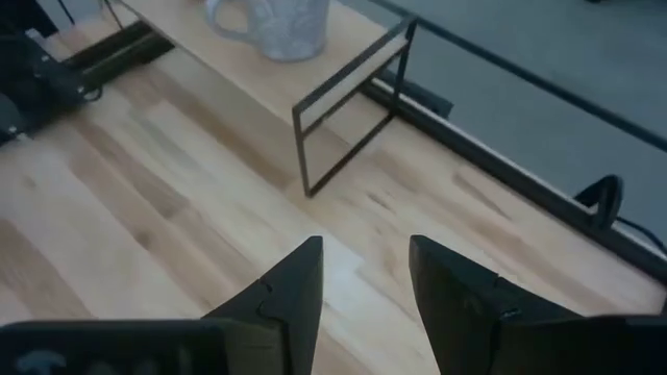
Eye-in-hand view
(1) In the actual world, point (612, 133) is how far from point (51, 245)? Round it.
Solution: roughly 220cm
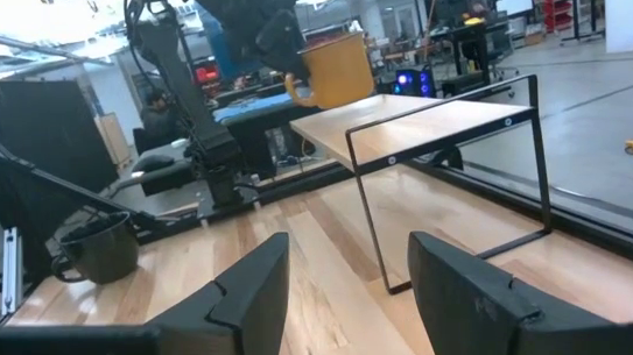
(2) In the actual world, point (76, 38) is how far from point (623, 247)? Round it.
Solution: roughly 482cm
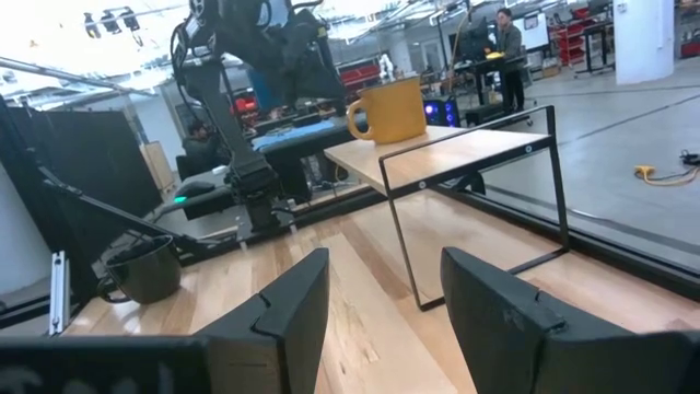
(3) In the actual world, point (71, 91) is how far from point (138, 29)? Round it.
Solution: roughly 100cm
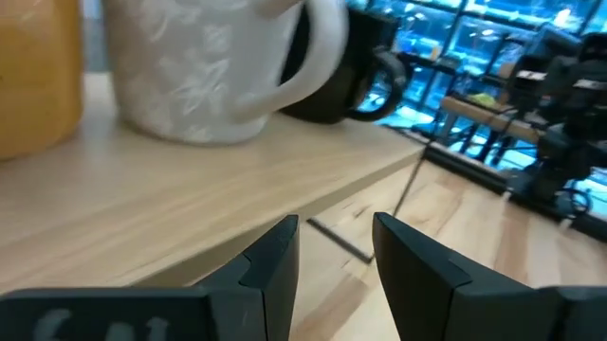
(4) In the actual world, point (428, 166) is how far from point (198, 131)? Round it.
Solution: roughly 64cm
